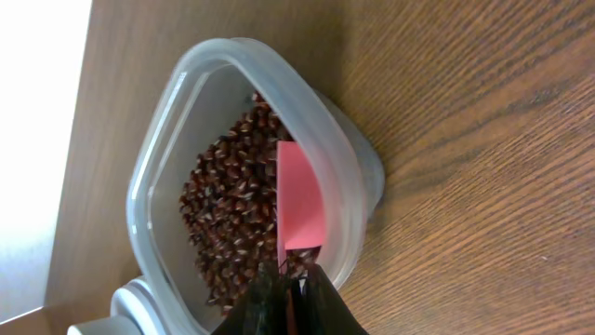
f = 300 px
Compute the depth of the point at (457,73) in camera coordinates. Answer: 0.132m
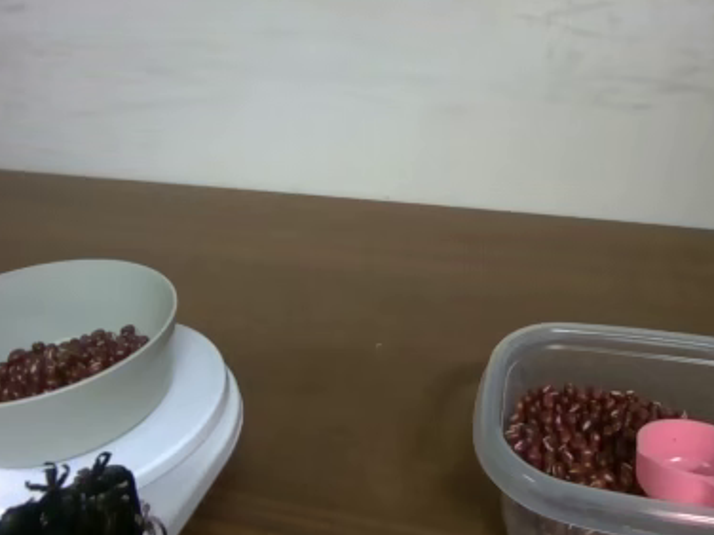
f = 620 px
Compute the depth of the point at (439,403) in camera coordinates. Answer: 0.367m
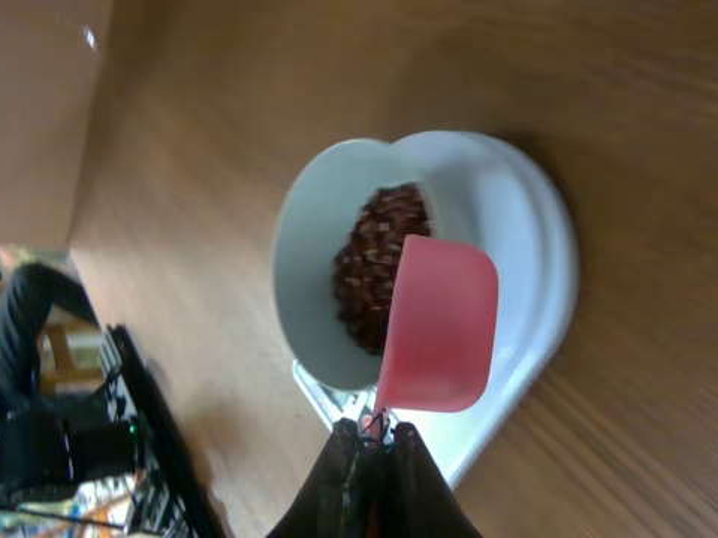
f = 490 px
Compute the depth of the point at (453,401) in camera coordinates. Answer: 0.119m
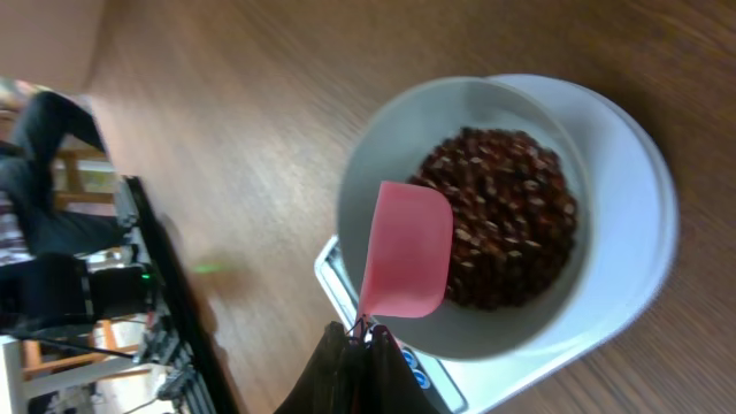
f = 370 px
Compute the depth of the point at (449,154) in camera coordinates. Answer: 0.200m
